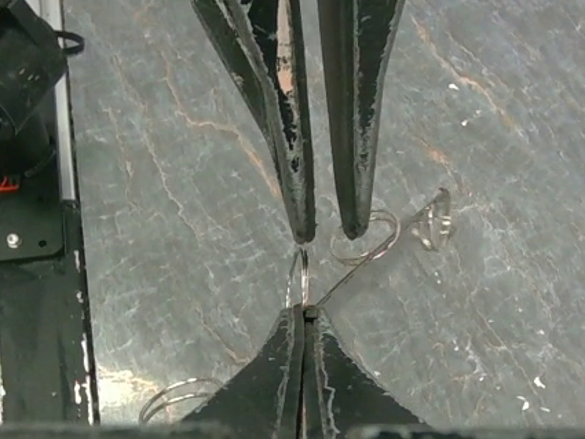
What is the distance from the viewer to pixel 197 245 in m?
0.498

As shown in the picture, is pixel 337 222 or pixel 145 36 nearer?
pixel 337 222

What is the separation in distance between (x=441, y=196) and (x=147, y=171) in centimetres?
27.0

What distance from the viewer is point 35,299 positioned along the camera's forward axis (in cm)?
45.2

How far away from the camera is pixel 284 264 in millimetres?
502

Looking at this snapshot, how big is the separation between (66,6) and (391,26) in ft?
1.830

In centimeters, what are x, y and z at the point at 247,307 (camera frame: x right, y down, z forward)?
(-3.6, 7.1, 47.8)

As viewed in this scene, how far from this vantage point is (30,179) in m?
0.489

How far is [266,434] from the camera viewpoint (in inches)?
2.84

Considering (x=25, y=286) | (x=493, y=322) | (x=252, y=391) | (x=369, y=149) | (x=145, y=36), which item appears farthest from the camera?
(x=145, y=36)

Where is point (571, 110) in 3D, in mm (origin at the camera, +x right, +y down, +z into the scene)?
(305, -118, 645)

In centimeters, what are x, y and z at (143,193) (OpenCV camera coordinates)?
(-12.6, -2.2, 51.4)

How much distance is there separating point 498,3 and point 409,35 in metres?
0.138

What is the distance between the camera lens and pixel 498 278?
1.736 ft

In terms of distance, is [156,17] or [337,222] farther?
[156,17]

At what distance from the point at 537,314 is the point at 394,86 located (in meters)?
0.268

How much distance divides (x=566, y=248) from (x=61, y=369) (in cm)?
45.4

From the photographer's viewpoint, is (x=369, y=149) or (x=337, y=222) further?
(x=337, y=222)

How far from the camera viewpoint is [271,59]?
0.126m

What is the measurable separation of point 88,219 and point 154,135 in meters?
0.100

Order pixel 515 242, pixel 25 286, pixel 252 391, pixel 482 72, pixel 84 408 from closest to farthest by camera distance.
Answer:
pixel 252 391
pixel 84 408
pixel 25 286
pixel 515 242
pixel 482 72

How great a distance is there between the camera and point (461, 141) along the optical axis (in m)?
0.598

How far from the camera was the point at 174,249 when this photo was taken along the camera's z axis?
49.3 cm
